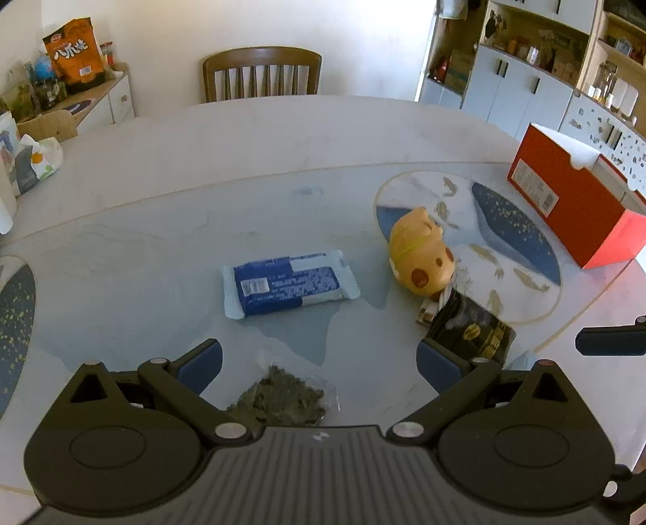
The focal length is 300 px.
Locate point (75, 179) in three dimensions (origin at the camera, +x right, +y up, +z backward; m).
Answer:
(-0.360, 0.132, -0.322)

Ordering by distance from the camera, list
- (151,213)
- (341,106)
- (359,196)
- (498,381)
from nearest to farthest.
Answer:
(498,381)
(151,213)
(359,196)
(341,106)

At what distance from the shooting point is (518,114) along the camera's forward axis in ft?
5.787

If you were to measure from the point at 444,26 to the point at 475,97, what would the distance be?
0.943m

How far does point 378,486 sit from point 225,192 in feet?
1.048

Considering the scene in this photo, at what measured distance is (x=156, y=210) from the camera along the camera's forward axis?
0.287 meters

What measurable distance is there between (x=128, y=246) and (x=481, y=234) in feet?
1.229

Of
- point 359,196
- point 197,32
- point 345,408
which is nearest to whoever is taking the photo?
point 345,408

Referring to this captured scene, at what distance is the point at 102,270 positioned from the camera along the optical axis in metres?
0.228

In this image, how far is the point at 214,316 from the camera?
0.214 meters

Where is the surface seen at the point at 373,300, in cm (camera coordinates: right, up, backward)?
(4.2, -2.4, -23.8)

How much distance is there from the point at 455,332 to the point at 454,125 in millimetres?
546

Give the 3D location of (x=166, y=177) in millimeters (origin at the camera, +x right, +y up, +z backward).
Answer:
(-190, 114, -328)

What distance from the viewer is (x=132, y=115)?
869mm

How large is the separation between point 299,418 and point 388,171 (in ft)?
1.055

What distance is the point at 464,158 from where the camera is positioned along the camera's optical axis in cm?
44.4

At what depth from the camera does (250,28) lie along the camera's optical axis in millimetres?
846

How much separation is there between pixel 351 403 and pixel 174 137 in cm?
44.1

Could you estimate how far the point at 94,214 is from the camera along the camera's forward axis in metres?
0.276

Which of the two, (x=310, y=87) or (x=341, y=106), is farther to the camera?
(x=310, y=87)

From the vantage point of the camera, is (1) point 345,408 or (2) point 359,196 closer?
(1) point 345,408

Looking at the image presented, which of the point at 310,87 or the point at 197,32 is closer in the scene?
the point at 197,32

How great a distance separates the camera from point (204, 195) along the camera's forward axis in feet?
1.009
